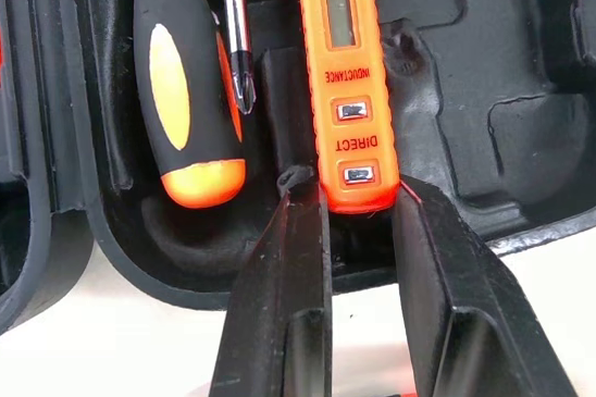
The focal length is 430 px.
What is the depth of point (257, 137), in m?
0.112
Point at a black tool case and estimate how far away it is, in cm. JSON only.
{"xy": [520, 20], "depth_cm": 11.9}
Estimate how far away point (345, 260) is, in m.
0.100
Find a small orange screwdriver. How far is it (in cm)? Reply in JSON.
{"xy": [182, 60], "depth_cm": 10.1}
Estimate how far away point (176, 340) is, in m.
0.118
